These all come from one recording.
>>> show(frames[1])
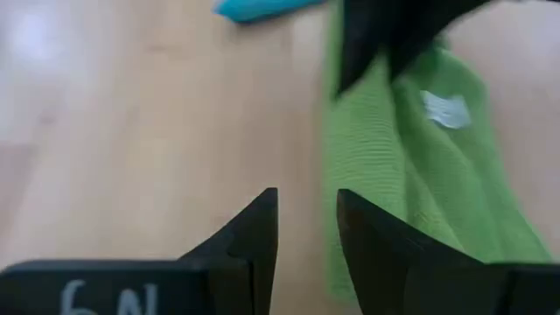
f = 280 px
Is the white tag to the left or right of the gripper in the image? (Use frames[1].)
Right
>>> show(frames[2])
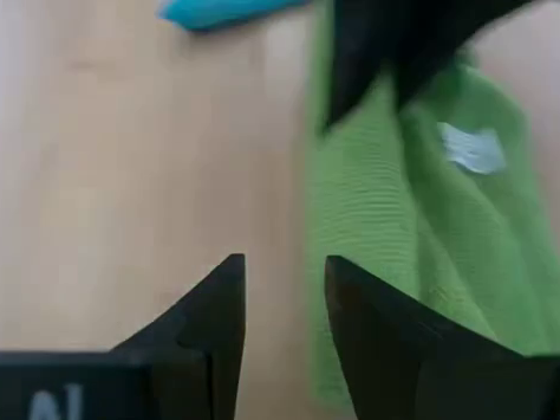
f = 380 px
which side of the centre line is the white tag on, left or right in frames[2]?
Right
